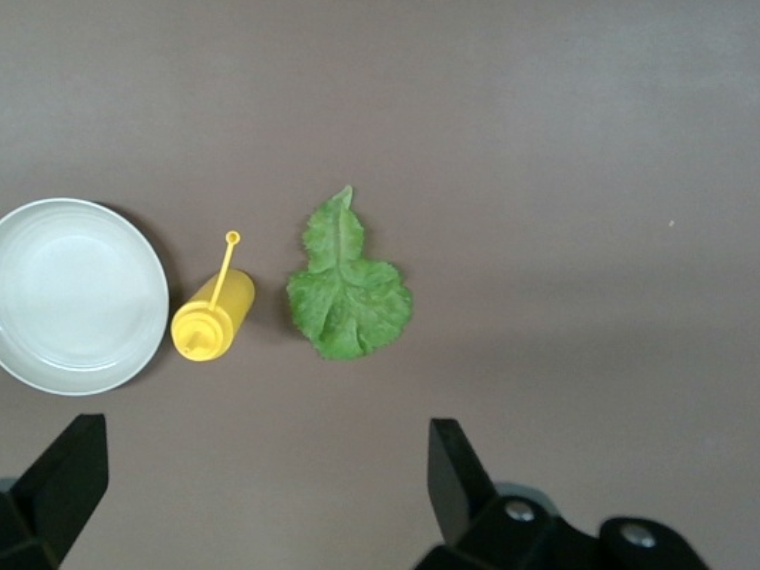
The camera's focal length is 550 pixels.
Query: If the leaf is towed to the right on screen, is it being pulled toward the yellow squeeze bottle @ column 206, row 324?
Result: no
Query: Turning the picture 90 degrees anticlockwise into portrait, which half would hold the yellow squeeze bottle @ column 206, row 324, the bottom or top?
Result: bottom
